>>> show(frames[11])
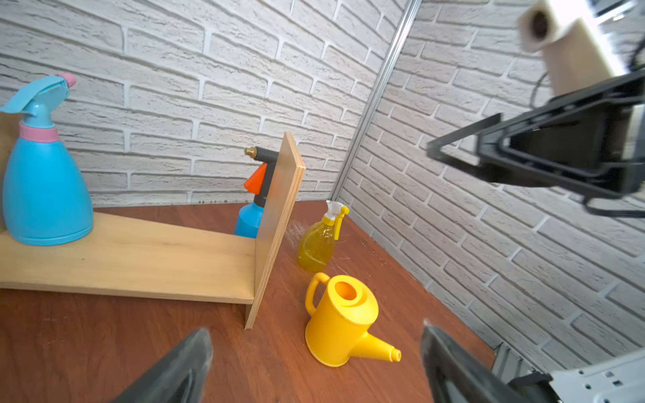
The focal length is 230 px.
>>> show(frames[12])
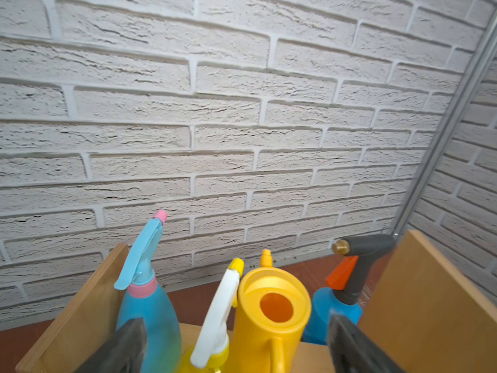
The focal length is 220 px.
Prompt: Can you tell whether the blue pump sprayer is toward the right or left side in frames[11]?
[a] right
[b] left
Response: b

